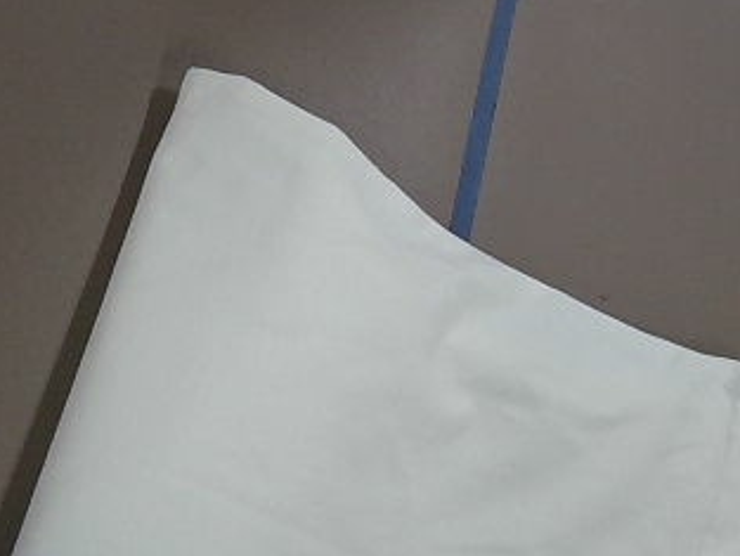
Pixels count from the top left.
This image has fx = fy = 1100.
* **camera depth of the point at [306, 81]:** 389mm
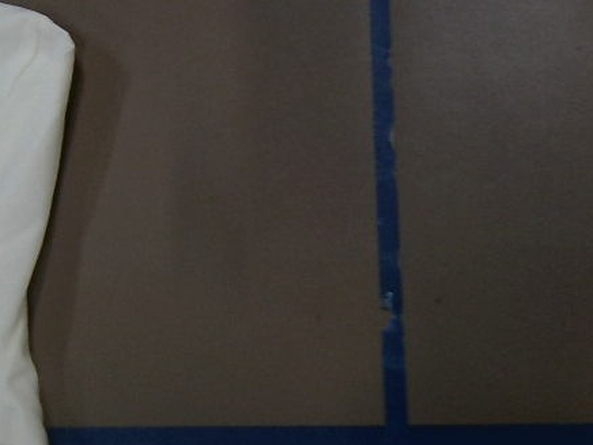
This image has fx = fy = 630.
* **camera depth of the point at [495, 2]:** 292mm
